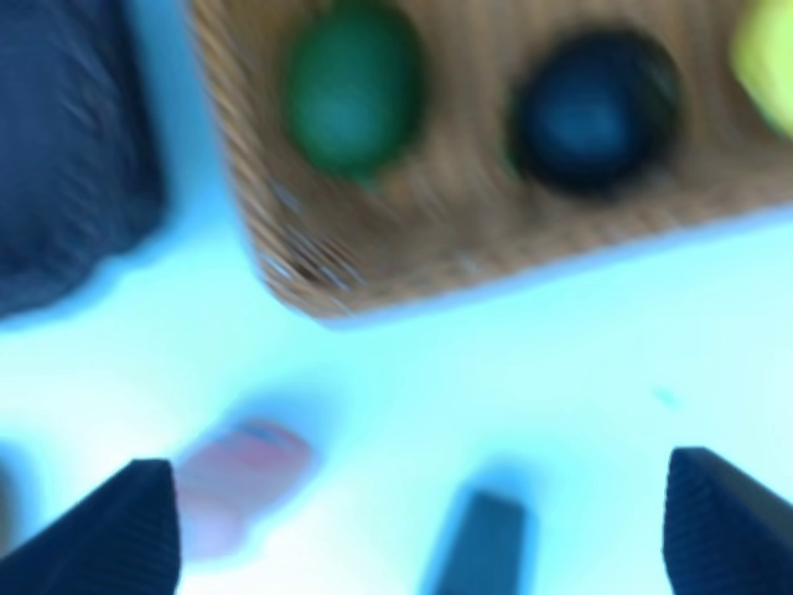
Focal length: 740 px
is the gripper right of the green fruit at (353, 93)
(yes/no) Yes
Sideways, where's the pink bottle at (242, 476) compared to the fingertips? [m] The side-to-side move that centers the gripper on the pink bottle at (242, 476) is 0.068 metres left.
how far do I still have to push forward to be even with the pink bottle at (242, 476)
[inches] The remaining forward travel before the fingers are even with the pink bottle at (242, 476) is 6.4 inches.
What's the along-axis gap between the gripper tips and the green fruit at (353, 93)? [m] To be level with the green fruit at (353, 93), the gripper must still advance 0.181 metres.
